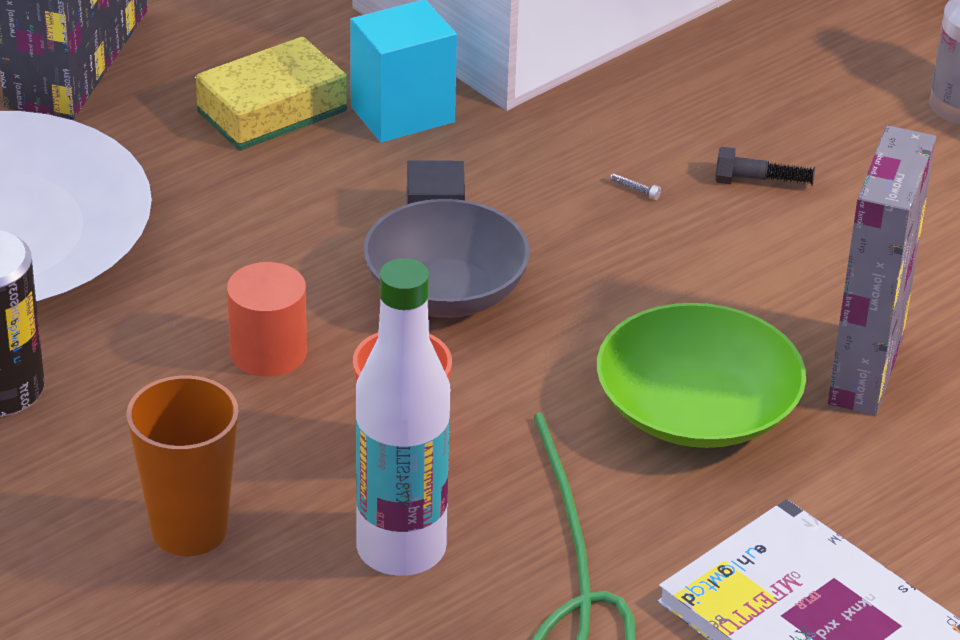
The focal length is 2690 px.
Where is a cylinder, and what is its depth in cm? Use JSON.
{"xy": [267, 318], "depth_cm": 189.1}
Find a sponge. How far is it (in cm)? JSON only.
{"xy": [271, 93], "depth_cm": 213.3}
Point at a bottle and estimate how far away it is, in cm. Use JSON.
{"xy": [402, 432], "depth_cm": 169.3}
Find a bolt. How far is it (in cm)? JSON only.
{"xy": [637, 186], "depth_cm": 210.1}
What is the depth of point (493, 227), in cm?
202.2
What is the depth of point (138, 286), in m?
2.000
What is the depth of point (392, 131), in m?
2.146
